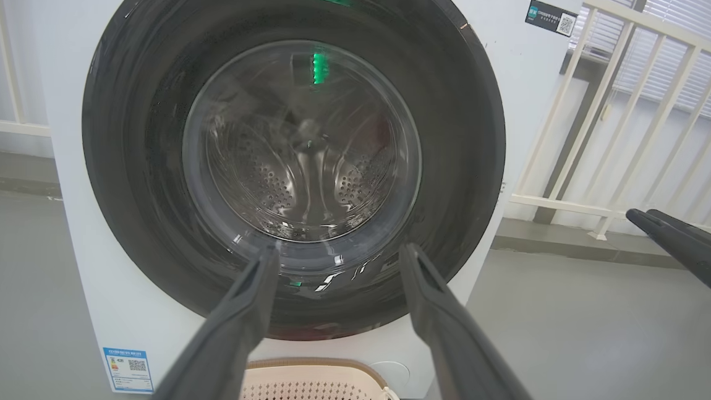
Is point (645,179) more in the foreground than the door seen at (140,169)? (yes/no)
No

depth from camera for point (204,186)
41 centimetres, roughly.

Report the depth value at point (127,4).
I'd say 29 centimetres.

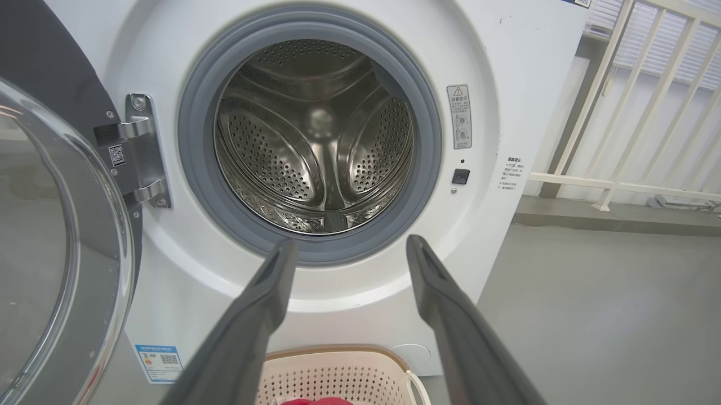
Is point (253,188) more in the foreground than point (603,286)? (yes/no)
Yes

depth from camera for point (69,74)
22 centimetres, roughly.

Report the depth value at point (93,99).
I'd say 24 centimetres.

